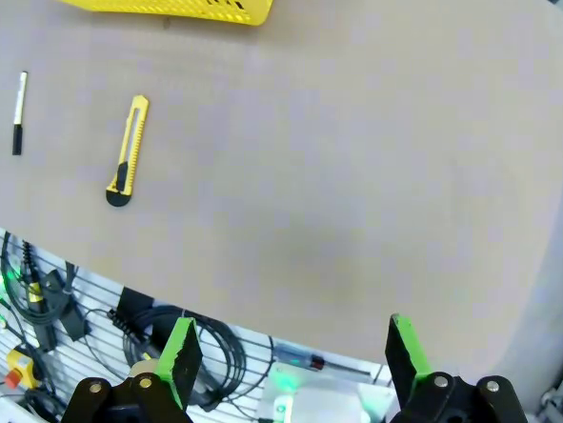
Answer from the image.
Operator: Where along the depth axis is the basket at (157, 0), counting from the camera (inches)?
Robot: About 12.7 inches.
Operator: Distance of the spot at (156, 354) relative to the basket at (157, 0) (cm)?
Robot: That's roughly 54.1 centimetres.
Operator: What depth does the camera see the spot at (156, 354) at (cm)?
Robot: 54.6 centimetres or so.
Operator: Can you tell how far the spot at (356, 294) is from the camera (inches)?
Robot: The spot at (356, 294) sits about 16.2 inches away.
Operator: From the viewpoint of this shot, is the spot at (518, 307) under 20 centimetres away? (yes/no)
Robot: No
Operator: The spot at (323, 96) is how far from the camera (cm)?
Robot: Roughly 39.1 centimetres from the viewpoint.
